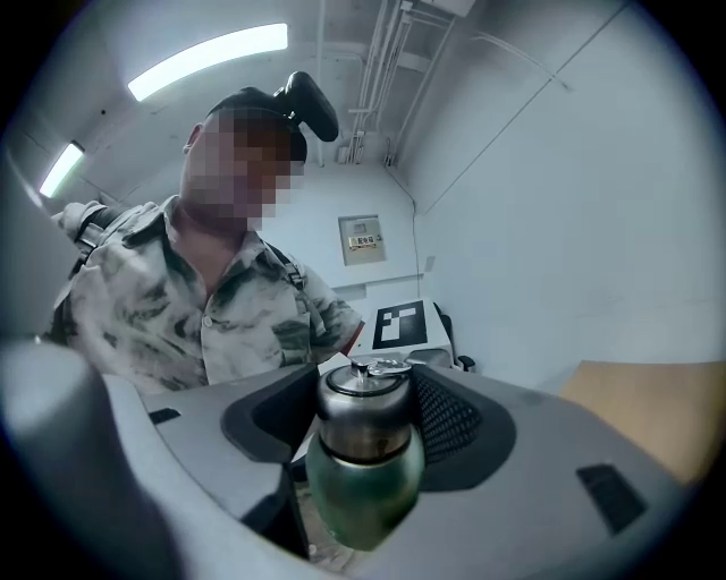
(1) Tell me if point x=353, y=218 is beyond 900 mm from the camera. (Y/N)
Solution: Y.
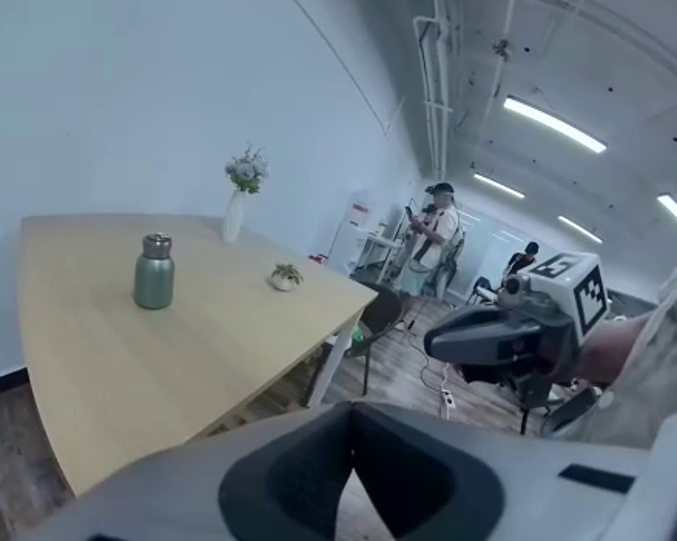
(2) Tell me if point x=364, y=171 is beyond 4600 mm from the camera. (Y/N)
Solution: N.
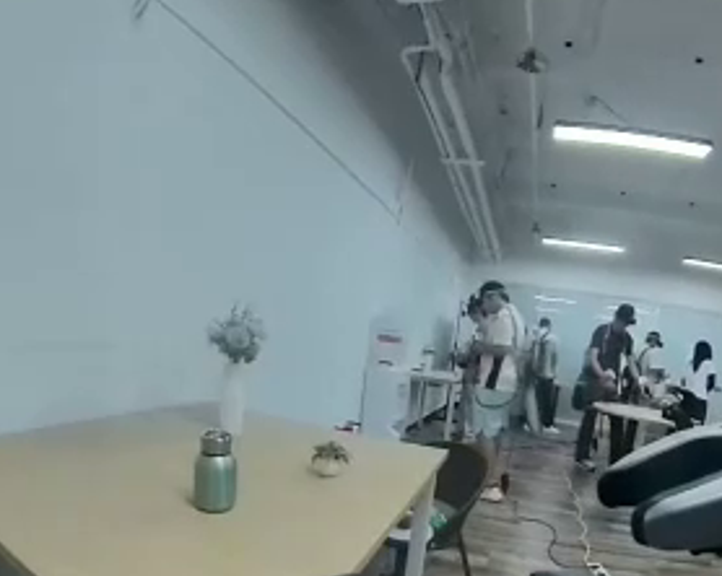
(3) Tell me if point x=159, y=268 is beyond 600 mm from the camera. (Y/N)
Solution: Y.
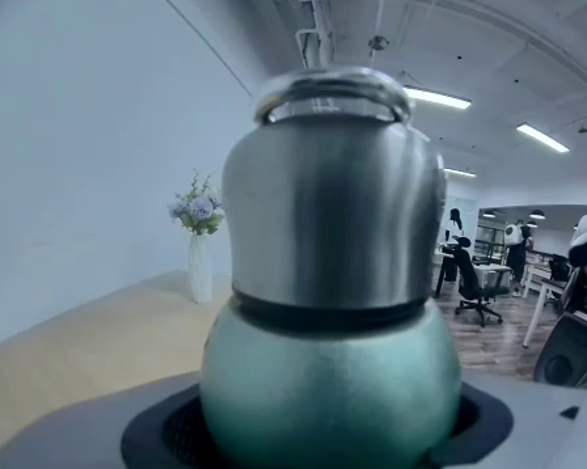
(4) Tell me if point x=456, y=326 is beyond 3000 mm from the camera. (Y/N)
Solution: N.
